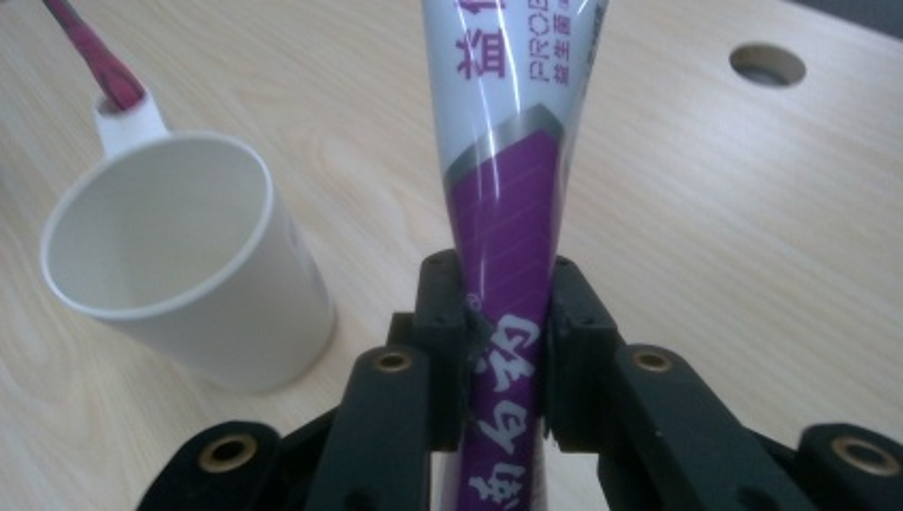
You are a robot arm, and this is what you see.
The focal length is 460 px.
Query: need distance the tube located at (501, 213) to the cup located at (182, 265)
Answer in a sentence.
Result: I'd say 0.187 m.
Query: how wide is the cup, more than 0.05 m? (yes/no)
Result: Yes
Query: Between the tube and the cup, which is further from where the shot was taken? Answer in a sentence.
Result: The farther one is the cup.
